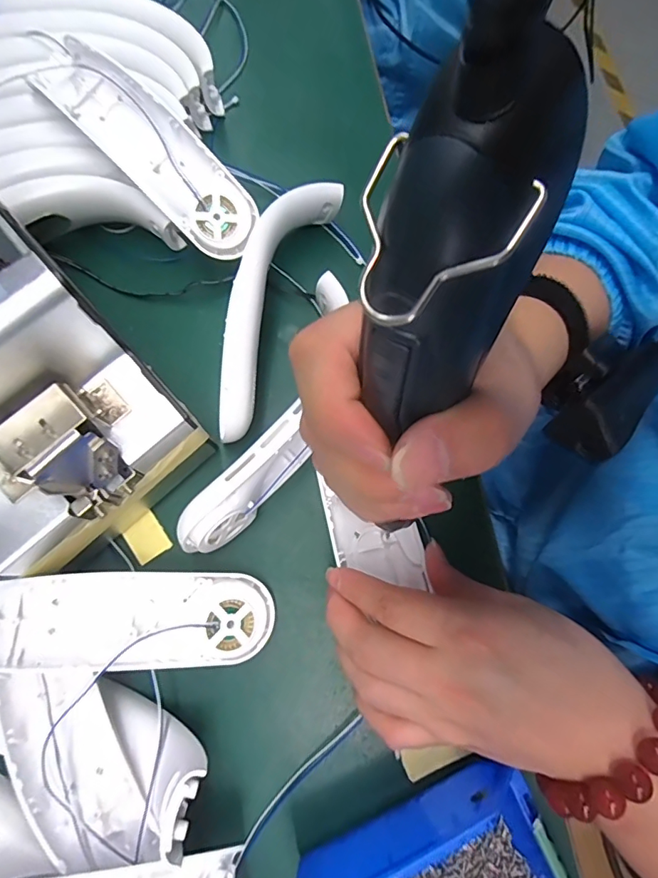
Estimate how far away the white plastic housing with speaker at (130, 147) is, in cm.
32.6
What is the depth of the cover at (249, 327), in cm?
33.9
